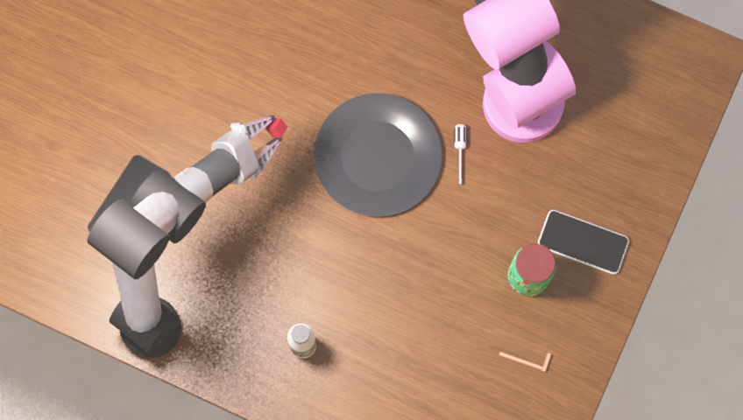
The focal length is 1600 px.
Question: So how far away from us is the screwdriver located at (x=460, y=143) in this picture?
1) 2.79 meters
2) 4.69 meters
3) 1.66 meters
Answer: 1)

Question: Can you tell if the phone located at (x=583, y=241) is closer to the camera than the surface at (x=728, y=16)?
1) No
2) Yes
Answer: 2)

Question: Find the distance between the plate located at (x=378, y=155) and the camera.
1) 5.02 meters
2) 2.80 meters
Answer: 2)

Question: what depth is the surface at (x=15, y=37) at
1) 1.68 meters
2) 2.85 meters
Answer: 2)

Question: From this vantage point, how far off is the hex key located at (x=527, y=362)?
1) 7.88 meters
2) 4.63 meters
3) 1.60 meters
4) 2.72 meters
Answer: 4)

Question: Report the depth value at the surface at (x=26, y=62).
1) 2.84 meters
2) 1.38 meters
Answer: 1)

Question: Say which is nearer to the lens: the surface at (x=527, y=108) or the surface at (x=686, y=343).
1) the surface at (x=527, y=108)
2) the surface at (x=686, y=343)
Answer: 1)

Question: the surface at (x=685, y=99) further than 4.2 meters from cam
1) Yes
2) No
Answer: 2)

